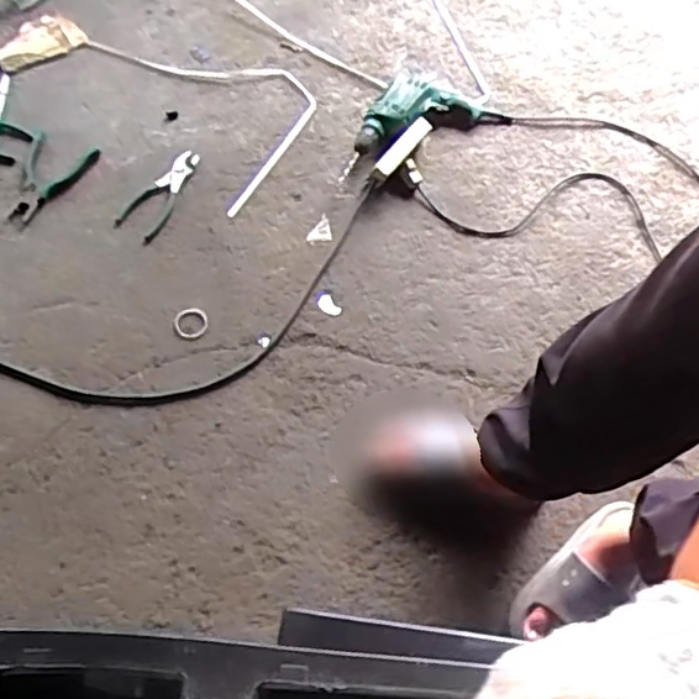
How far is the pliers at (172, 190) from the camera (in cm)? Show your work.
Edge pixels: (114, 225), (200, 156)
Real size across the line of sight ~ 20.1 cm
Size in the image = sqrt((200 - 114)**2 + (225 - 156)**2) = 110 px
Focal length ~ 730 px
Distance from the camera = focal length * real size / size in the image = 730 * 20.1 / 110 = 133.4 cm
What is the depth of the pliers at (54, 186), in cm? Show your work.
Edge pixels: (22, 127), (22, 227)
Real size across the line of sight ~ 18.6 cm
Size in the image = 227 - 127 = 100 px
Distance from the camera = focal length * real size / size in the image = 730 * 18.6 / 100 = 135.8 cm
